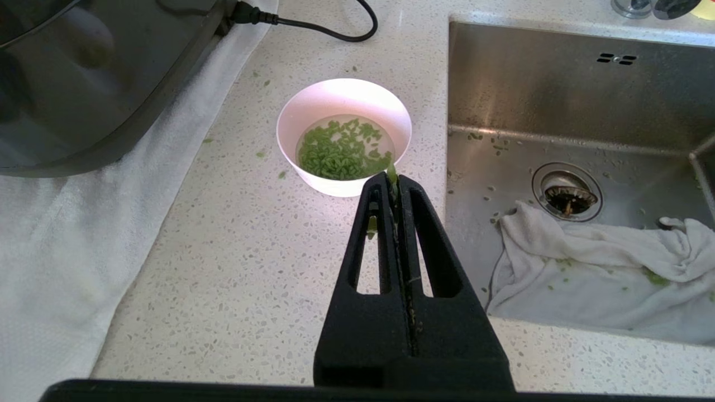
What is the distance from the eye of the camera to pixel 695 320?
516 mm

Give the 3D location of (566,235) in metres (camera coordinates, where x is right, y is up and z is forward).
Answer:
(0.307, -0.052, 0.527)

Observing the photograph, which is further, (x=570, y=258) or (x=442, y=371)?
(x=570, y=258)

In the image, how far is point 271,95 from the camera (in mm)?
396

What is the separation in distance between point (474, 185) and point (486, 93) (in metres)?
0.150

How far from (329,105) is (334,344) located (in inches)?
12.29

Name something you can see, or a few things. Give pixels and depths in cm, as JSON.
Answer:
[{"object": "crumpled white cloth", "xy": [603, 267], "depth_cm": 53.0}, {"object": "bowl", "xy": [313, 105], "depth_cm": 34.6}]

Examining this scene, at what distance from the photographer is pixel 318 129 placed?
35.5 cm

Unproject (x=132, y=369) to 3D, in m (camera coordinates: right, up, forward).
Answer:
(-0.175, -0.132, 0.275)

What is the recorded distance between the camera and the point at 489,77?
55.2 cm

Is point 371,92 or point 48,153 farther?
point 371,92

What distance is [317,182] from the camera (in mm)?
309

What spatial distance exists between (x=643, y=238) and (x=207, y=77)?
0.658 m

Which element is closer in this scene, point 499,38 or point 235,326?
point 235,326

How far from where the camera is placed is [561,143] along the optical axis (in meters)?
0.636

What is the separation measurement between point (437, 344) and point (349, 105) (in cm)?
31.4

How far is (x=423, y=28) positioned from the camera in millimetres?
450

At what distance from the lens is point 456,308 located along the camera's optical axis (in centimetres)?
7.5
